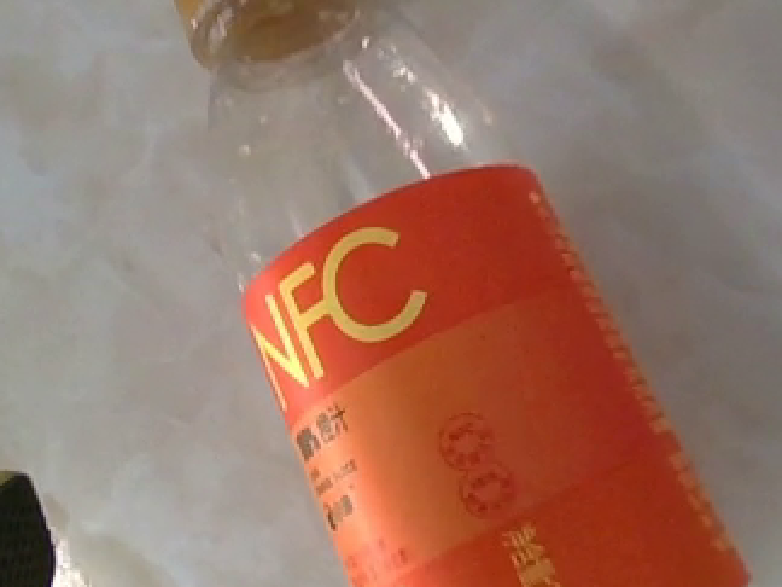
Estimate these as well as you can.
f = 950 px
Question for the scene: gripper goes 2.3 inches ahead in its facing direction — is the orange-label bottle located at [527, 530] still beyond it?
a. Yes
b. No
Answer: b. No
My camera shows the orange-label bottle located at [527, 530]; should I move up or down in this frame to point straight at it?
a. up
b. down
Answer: b. down
